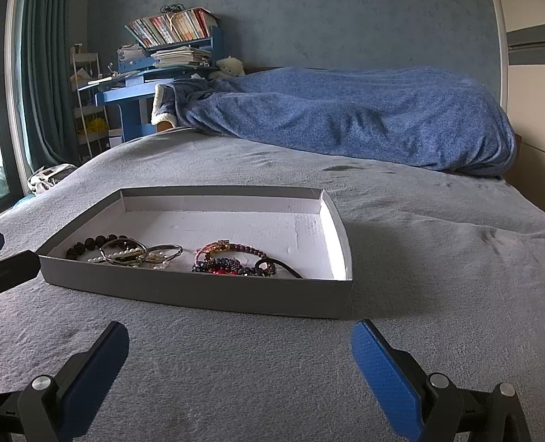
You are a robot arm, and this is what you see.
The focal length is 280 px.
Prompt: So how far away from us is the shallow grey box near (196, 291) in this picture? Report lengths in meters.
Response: The shallow grey box near (196, 291) sits about 0.194 meters away.

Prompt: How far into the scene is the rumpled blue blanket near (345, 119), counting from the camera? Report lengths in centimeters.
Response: Estimated at 88.5 centimeters.

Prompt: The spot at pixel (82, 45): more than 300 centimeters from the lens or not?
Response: nope

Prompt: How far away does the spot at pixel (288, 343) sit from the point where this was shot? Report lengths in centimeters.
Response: The spot at pixel (288, 343) sits about 17.7 centimeters away.

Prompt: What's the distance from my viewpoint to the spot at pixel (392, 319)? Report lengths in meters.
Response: Around 0.198 meters.

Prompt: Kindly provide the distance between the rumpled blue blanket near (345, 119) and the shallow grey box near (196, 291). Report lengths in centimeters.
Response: Roughly 85.6 centimeters.

